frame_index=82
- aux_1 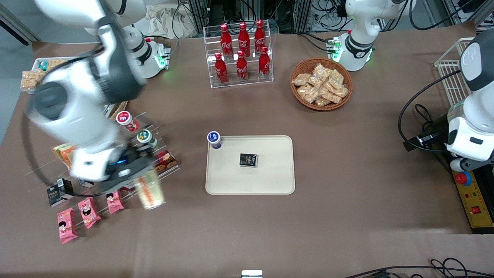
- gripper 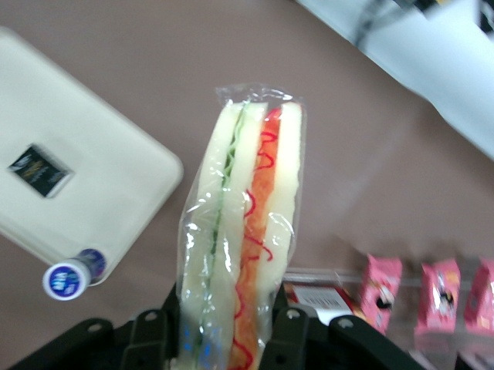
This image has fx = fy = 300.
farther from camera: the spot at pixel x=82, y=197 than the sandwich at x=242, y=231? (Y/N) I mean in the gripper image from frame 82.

Y.

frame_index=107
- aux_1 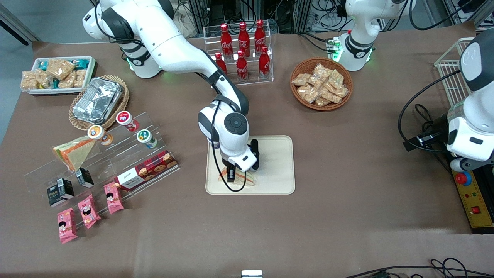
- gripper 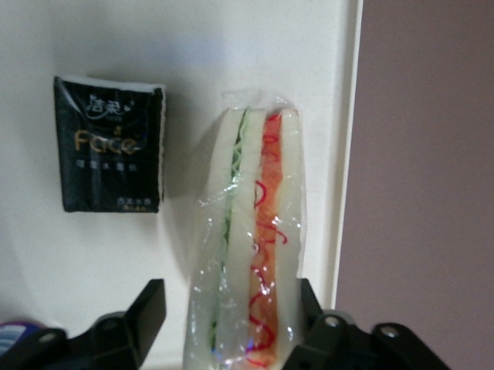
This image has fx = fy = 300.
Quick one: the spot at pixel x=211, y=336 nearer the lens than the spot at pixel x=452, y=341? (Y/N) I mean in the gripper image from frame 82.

Y.

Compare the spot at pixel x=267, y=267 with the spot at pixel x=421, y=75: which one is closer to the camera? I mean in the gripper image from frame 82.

The spot at pixel x=267, y=267 is in front.

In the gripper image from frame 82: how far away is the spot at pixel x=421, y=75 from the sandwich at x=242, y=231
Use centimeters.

I get 51.6cm.

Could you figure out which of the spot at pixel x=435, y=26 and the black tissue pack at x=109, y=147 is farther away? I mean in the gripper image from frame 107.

Probably the spot at pixel x=435, y=26.

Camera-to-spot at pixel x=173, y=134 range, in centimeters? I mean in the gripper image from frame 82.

Around 49.9cm.

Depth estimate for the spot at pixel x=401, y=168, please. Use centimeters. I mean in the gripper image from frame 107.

Estimated at 22.4cm.

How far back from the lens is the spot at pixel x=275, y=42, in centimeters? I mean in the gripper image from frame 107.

The spot at pixel x=275, y=42 sits about 18.5cm away.

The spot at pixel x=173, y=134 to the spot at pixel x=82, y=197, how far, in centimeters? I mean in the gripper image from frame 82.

Around 18.4cm.

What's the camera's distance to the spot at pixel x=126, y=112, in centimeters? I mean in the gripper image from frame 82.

It's roughly 49.1cm from the lens.

